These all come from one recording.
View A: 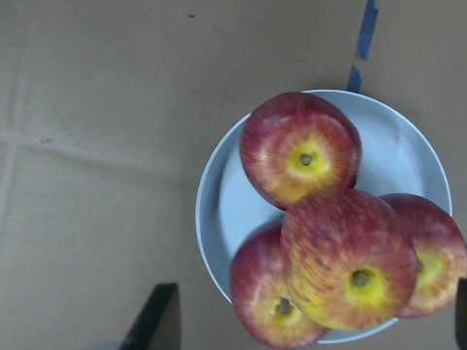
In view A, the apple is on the right.
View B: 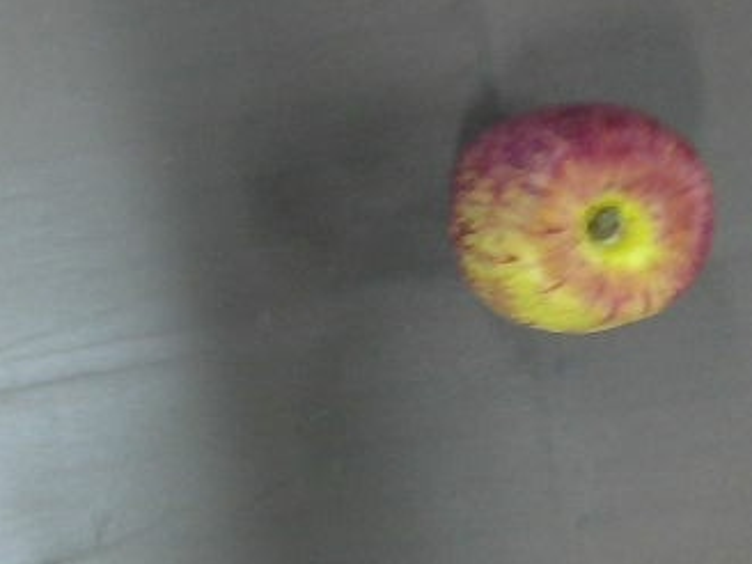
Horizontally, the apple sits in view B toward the right.
